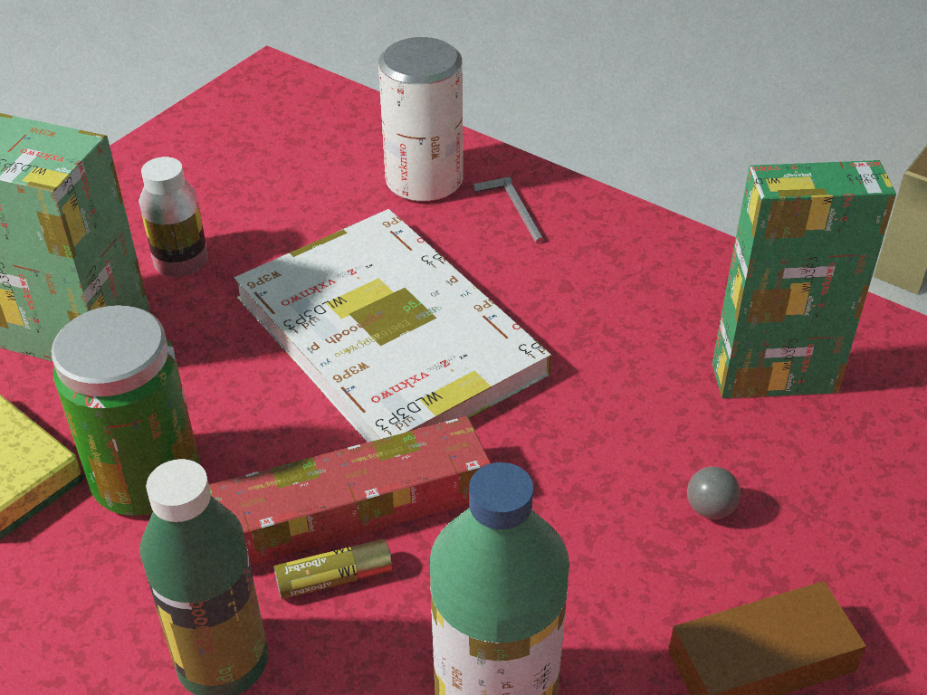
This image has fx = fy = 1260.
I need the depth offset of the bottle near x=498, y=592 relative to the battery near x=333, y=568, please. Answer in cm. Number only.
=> -16.5
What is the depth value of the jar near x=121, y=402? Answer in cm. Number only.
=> 74.4
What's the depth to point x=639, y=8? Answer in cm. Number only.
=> 282.0
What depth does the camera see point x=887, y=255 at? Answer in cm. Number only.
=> 211.7
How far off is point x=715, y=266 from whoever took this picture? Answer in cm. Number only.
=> 99.5
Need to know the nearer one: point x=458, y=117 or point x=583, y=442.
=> point x=583, y=442
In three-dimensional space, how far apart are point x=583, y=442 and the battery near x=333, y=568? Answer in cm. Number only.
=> 20.0
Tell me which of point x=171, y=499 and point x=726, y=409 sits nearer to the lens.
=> point x=171, y=499
